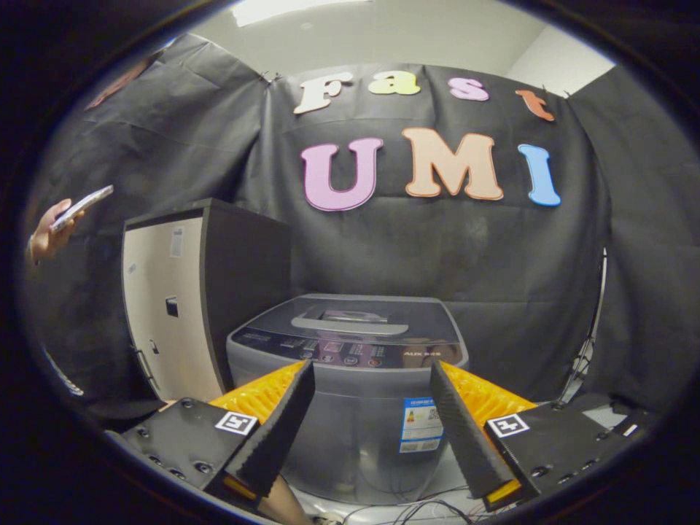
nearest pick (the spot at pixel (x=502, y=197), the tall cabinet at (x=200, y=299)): The tall cabinet at (x=200, y=299)
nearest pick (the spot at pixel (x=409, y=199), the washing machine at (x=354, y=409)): The washing machine at (x=354, y=409)
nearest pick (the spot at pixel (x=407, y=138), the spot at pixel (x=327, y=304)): The spot at pixel (x=327, y=304)
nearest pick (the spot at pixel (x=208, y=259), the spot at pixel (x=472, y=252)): The spot at pixel (x=208, y=259)
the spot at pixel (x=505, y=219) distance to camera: 642 mm
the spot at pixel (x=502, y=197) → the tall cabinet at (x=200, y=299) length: 853 mm
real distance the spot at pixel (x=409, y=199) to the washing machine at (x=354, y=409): 659 mm
